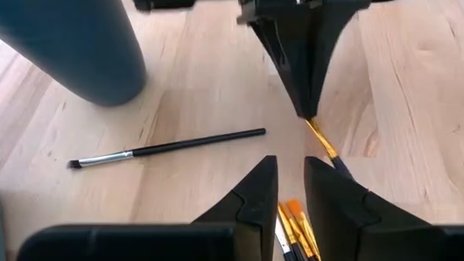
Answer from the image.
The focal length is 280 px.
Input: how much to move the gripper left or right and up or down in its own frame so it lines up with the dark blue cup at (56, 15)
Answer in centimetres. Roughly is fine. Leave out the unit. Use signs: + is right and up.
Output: (-13, 6)
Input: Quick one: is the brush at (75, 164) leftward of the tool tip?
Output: yes
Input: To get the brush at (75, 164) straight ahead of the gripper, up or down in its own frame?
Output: down
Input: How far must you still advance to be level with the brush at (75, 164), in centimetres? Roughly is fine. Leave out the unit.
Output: 10
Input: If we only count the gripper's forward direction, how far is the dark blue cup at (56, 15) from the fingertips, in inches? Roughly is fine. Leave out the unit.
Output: 3
